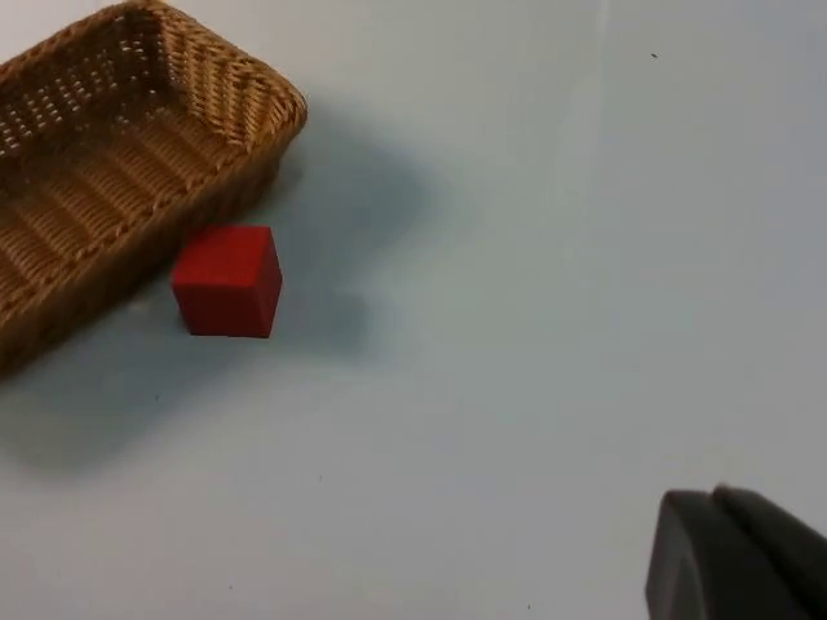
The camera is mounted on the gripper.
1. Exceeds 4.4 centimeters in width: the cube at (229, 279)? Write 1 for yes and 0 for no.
1
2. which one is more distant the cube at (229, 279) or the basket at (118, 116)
basket
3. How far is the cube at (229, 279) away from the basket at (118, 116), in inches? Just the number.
9.5
